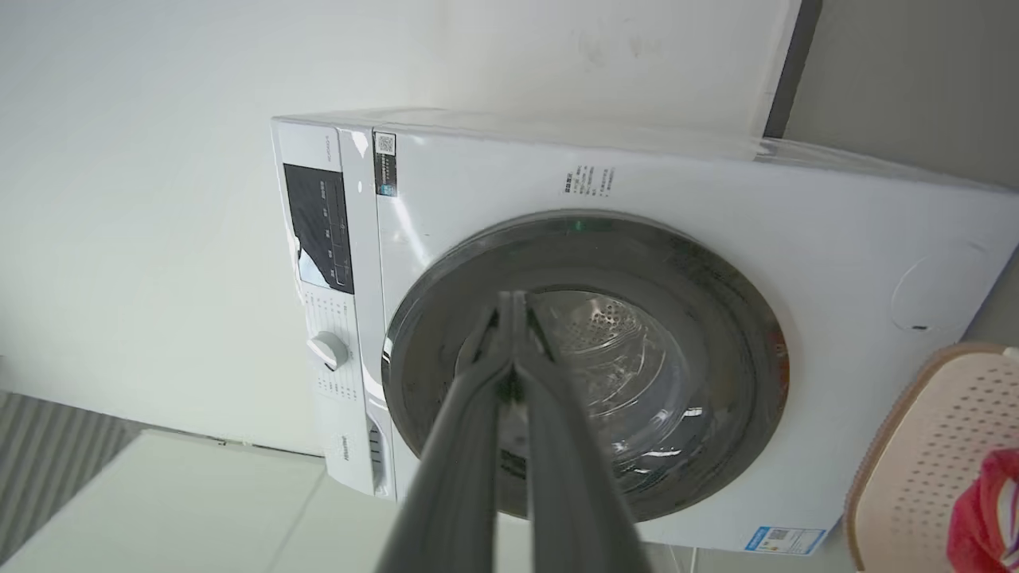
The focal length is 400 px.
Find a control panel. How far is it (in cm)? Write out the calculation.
Pixel: (318, 231)
Endpoints: (312, 168), (327, 286)
Apparent span = √((327 - 312)² + (286 - 168)²) = 119 px
True span ≈ 14.8 cm
Depth = focal length · true span / apparent span = 400 · 14.8 / 119 = 49.7 cm
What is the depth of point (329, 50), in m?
0.916
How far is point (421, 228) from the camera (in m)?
0.450
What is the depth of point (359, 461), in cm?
63.2
